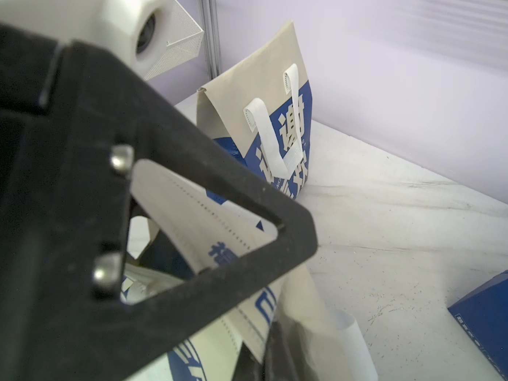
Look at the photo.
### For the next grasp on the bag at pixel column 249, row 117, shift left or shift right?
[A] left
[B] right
A

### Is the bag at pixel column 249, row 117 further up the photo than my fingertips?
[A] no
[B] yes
B

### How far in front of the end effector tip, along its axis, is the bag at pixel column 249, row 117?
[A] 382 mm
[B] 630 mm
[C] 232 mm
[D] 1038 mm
C

